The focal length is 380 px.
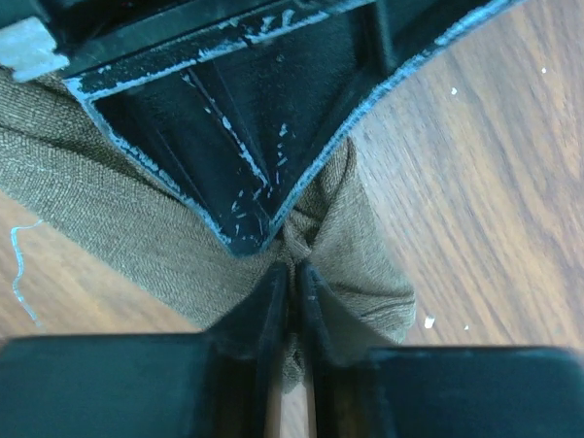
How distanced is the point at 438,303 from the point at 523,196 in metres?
0.06

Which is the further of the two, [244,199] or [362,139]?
[362,139]

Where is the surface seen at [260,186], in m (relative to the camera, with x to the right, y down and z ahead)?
(-0.009, -0.010, 0.115)

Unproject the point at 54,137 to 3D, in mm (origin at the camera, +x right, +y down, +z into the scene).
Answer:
(-74, -26, 120)

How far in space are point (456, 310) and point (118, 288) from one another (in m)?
0.15

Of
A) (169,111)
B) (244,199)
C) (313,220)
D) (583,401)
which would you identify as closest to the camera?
(583,401)

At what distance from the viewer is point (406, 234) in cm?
16.4

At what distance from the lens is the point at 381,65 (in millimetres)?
81

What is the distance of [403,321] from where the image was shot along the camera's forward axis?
15.8 cm

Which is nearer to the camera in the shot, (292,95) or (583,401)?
(583,401)

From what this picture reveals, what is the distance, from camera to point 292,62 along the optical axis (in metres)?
0.09

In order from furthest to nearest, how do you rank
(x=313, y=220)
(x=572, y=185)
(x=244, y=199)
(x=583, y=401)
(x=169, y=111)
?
(x=572, y=185), (x=313, y=220), (x=244, y=199), (x=169, y=111), (x=583, y=401)

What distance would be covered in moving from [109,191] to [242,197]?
0.152 ft

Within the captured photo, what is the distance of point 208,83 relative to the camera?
0.09m

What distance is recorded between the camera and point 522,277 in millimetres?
180

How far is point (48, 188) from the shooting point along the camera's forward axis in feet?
0.41

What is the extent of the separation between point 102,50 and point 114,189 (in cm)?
6.7

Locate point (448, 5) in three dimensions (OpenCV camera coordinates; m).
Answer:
(0.030, -0.041, 0.073)

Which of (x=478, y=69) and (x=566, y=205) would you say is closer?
(x=478, y=69)

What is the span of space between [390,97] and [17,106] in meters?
0.12

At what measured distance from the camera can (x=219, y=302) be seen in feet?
0.49

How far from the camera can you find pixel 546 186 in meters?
0.17
